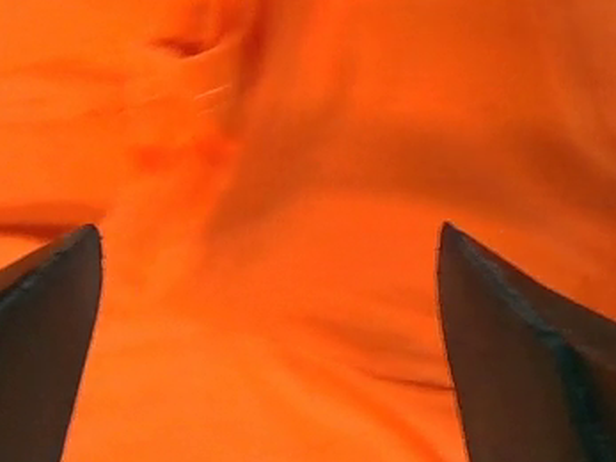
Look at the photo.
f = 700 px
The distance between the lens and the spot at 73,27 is 20 cm.
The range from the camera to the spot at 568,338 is 9 cm.
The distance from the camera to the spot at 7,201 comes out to 22 cm.
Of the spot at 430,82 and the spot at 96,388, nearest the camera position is the spot at 430,82.
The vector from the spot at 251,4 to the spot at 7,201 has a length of 10 cm.
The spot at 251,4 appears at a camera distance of 20 cm.
